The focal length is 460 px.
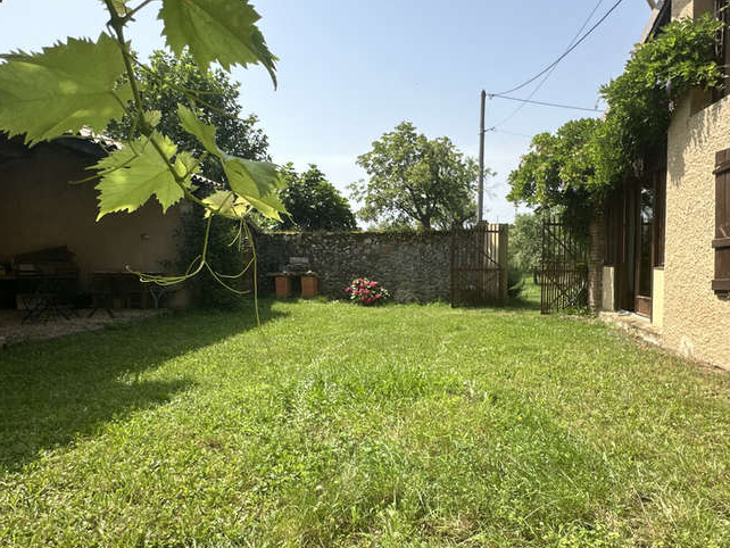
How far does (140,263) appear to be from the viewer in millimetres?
9869

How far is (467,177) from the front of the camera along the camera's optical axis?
27810 millimetres

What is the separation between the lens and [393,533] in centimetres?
202

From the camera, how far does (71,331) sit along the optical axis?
23.7 ft

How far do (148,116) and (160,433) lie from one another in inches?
120

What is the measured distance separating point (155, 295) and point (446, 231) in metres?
6.61

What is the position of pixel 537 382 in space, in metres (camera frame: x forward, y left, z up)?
(4.09, -1.60, -1.00)

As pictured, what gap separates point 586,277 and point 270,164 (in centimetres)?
967

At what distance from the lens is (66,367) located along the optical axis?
16.3 ft

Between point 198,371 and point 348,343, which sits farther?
point 348,343

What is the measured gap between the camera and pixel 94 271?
9.89 m

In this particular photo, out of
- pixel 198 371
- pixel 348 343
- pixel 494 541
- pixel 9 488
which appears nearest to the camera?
pixel 494 541

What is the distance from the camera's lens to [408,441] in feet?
9.60

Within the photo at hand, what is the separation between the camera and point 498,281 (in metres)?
10.6

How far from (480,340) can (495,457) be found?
3.61 meters

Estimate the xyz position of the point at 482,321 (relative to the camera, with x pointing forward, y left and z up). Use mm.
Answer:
(8132, -2165, -861)

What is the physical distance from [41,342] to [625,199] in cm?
910

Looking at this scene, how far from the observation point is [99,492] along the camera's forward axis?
2447 millimetres

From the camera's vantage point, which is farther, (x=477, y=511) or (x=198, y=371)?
(x=198, y=371)

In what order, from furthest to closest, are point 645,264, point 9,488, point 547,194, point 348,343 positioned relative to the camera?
point 547,194 > point 645,264 > point 348,343 > point 9,488

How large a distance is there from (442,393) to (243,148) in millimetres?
19644

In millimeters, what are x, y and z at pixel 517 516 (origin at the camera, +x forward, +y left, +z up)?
(2121, -738, -1156)

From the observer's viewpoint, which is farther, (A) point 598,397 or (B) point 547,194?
(B) point 547,194
